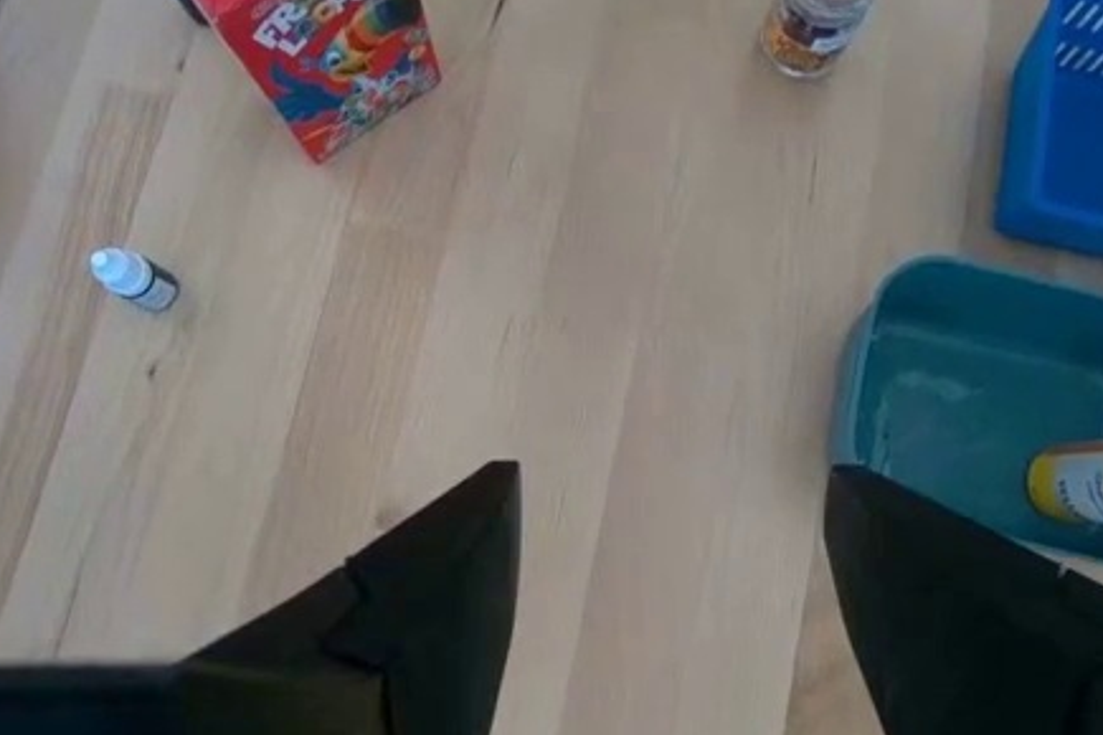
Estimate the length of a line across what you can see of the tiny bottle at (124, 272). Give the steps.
True span ~ 4.0 cm
Opposite edges: (91, 256), (175, 298)
Span in pixels = sqrt((175 - 91)**2 + (298 - 256)**2) = 94 px
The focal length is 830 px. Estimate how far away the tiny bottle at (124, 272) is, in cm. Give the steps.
Distance from the camera = focal length * true span / span in pixels = 830 * 4.0 / 94 = 35.3 cm
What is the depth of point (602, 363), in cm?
37.0
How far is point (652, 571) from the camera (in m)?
0.355
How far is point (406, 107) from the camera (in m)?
0.387
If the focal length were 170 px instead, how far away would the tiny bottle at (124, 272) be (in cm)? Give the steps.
Distance from the camera = focal length * true span / span in pixels = 170 * 4.0 / 94 = 7.2 cm
